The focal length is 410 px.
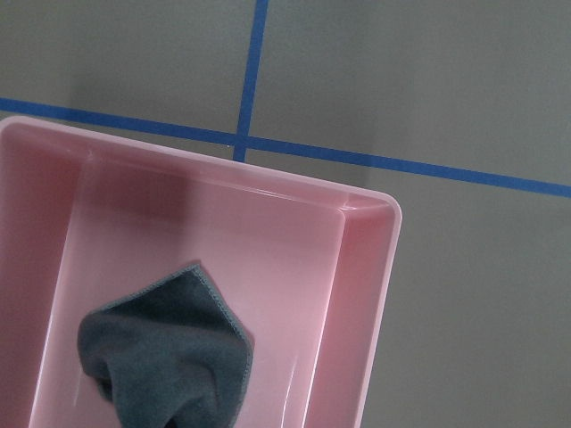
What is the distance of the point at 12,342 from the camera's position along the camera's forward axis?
294mm

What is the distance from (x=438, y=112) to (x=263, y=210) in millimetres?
176

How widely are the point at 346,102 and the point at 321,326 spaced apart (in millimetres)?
194

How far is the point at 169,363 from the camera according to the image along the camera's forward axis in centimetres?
30.8

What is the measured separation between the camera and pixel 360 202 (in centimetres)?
28.9

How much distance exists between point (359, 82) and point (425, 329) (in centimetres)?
22.4

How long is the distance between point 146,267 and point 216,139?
121 millimetres

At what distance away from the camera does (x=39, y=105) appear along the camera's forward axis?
335 millimetres

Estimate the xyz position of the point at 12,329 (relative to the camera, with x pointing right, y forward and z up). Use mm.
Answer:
(-194, 292, -83)

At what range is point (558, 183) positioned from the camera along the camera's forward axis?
374 millimetres

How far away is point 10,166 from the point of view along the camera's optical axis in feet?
0.83

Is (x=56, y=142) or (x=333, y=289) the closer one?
(x=56, y=142)

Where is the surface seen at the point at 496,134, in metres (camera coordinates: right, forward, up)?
(0.187, 0.368, 0.070)

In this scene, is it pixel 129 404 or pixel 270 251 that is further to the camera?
pixel 270 251

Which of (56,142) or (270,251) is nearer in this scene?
(56,142)

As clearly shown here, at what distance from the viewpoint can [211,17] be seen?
0.34m

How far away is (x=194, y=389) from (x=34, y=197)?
0.18 m

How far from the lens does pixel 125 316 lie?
33.5 centimetres

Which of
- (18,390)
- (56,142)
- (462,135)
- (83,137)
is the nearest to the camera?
(83,137)

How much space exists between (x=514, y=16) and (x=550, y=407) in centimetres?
35.8

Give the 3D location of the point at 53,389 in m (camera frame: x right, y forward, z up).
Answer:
(-0.191, 0.337, -0.145)

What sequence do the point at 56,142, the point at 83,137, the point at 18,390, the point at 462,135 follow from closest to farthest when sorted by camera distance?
1. the point at 83,137
2. the point at 56,142
3. the point at 18,390
4. the point at 462,135

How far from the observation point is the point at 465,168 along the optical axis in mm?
366
